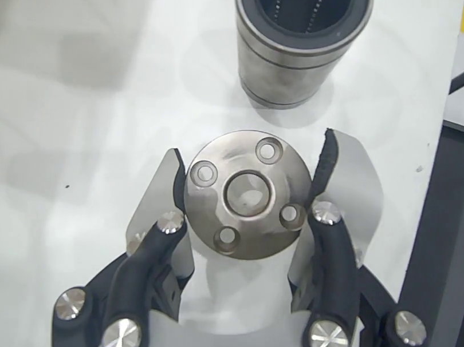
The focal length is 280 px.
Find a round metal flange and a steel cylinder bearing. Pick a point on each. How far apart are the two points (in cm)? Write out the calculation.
Round metal flange: pixel (247, 195), depth ≈ 12.4 cm
Steel cylinder bearing: pixel (302, 16), depth ≈ 13.6 cm
Offset in the image plane ≈ 9.3 cm
Depth offset = 13.6 - 12.4 = 1.2 cm
Distance = √(offset in the image plane² + depth offset²) = √(9.3² + 1.2²) = 9.4 cm
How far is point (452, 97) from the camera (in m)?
0.727
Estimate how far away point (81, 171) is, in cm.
16.6
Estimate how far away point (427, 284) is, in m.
0.620
